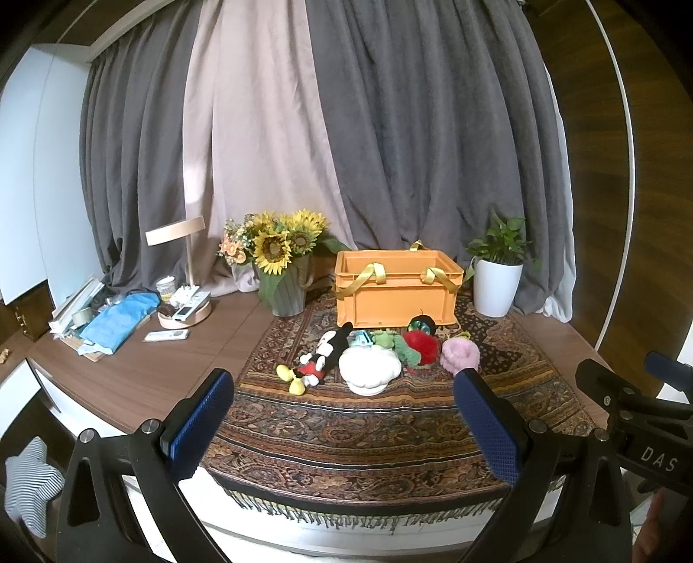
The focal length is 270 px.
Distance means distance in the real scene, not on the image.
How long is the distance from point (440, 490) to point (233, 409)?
0.349 metres

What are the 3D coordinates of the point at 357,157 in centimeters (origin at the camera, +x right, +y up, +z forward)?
(3.8, 37.0, 65.3)

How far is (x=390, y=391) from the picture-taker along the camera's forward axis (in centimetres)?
42.8

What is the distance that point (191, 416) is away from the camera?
0.233ft

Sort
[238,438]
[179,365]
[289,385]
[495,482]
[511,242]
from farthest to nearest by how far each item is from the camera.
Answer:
[511,242] > [179,365] > [289,385] > [238,438] > [495,482]

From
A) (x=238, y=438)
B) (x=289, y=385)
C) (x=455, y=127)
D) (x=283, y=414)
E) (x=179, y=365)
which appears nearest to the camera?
(x=238, y=438)

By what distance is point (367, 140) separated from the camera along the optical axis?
0.612m

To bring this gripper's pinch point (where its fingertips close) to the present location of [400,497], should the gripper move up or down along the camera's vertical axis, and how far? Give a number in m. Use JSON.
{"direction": "down", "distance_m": 0.218}

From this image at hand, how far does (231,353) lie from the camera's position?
21.75 inches

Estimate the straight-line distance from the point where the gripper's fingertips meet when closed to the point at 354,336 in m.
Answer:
0.429

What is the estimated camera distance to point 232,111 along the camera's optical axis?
0.595m

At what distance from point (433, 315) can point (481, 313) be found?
17.4 centimetres

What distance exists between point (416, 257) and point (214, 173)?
26.17 inches

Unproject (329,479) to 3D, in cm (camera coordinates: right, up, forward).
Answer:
(-1.8, -24.2, 28.6)

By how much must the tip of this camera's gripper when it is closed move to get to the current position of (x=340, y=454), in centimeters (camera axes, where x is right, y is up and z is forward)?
(-0.4, -18.9, 19.5)

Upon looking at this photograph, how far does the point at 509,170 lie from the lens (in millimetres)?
551

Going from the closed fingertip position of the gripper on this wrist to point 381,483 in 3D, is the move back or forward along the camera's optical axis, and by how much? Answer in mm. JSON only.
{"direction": "forward", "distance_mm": 147}

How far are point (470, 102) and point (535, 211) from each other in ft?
1.159

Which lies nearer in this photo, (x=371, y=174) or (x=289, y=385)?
(x=289, y=385)

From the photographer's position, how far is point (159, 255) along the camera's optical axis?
2.628 ft

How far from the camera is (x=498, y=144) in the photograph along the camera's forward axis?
0.532 meters

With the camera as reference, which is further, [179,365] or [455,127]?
[455,127]

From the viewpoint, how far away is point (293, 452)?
12.91 inches

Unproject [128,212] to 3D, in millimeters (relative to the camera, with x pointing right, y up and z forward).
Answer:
(-794, 303, 714)

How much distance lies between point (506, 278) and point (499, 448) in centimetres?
64.1

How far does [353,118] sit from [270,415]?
0.714m

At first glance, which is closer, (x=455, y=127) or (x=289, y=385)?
(x=289, y=385)
